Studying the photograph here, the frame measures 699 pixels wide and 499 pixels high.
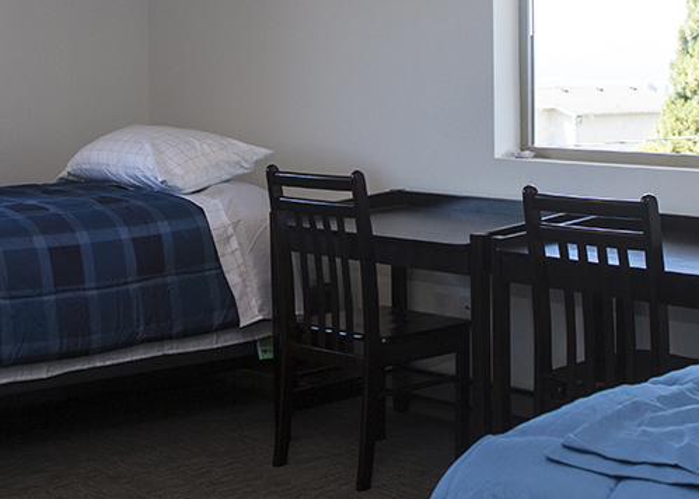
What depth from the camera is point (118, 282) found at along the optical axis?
12.5 feet

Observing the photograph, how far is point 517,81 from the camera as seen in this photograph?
163 inches

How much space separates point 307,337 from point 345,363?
17cm

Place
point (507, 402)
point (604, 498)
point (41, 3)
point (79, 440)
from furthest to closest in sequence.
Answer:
point (41, 3) > point (79, 440) > point (507, 402) > point (604, 498)

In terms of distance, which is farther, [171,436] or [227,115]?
[227,115]

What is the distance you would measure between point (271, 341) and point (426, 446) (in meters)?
0.60

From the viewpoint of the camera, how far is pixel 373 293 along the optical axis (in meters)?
3.43

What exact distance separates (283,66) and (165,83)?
0.71 meters

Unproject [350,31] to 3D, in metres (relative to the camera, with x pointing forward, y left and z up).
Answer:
(4.43, -0.01, 0.77)

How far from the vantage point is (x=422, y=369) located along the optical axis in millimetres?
4292

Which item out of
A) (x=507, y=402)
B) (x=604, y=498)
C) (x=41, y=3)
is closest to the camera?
(x=604, y=498)

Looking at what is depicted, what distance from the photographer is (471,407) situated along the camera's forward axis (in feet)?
12.2

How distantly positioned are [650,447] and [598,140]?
2.35 m

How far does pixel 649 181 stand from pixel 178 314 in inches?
58.0

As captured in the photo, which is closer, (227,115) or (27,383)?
(27,383)

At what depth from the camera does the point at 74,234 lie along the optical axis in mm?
3766

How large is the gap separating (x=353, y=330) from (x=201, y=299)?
649mm

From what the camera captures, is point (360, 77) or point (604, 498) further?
point (360, 77)

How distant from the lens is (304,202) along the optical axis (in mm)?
3532

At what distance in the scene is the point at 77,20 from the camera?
5010mm

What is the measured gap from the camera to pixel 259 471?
363cm

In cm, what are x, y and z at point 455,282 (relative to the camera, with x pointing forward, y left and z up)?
(425, -35, -11)

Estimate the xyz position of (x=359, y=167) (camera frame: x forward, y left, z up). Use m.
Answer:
(4.47, -0.03, 0.29)
